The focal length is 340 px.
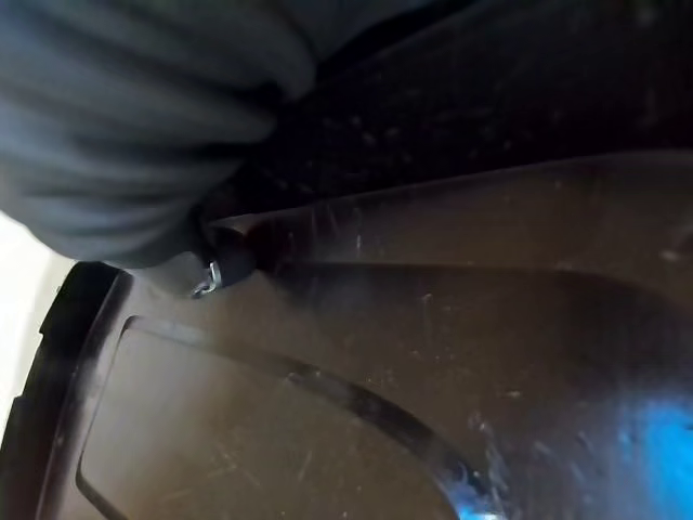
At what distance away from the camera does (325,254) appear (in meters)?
0.096

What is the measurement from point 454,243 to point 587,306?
0.087 ft

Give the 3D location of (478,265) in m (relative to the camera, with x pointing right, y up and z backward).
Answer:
(0.031, 0.002, -0.072)

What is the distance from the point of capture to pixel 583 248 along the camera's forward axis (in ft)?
0.202

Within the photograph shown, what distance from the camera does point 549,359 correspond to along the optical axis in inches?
2.42

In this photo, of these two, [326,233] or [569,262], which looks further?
[326,233]

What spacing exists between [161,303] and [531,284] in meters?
0.134

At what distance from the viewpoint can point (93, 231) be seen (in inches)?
2.79

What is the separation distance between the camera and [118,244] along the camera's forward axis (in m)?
0.075

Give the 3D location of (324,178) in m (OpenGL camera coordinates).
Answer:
(-0.002, 0.027, -0.093)

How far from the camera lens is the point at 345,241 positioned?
0.092m

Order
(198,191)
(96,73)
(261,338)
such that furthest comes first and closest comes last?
(261,338)
(198,191)
(96,73)

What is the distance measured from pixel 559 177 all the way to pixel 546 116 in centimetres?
1.2

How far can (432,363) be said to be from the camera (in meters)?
0.073

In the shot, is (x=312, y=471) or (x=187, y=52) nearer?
(x=187, y=52)

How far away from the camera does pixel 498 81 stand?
0.064 m

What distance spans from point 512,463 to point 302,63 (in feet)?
0.266

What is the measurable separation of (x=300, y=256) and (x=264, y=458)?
5.7 centimetres

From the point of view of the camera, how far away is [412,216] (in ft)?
0.271

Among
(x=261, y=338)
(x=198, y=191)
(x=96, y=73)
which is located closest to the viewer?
(x=96, y=73)

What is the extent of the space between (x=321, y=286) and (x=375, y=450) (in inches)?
1.66

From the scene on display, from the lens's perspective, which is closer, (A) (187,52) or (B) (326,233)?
(A) (187,52)

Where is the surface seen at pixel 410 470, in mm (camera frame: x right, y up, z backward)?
(17, -40, -71)
